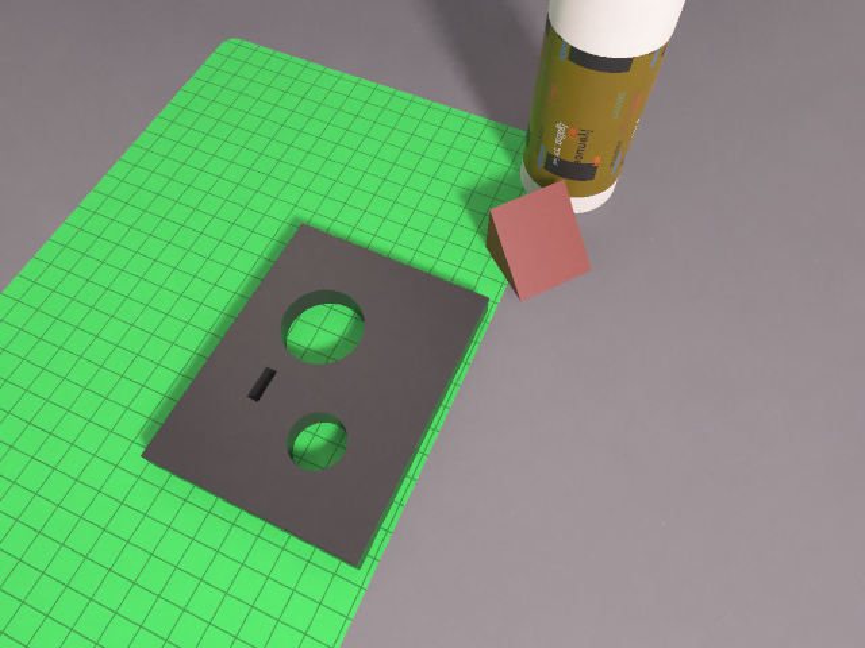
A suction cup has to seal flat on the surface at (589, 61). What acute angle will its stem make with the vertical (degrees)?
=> 90°
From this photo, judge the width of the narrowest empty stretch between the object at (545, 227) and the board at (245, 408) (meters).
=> 0.020 m
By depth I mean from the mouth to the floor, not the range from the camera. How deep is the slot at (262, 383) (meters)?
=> 0.010 m
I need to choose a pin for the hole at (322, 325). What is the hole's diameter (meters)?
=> 0.045 m
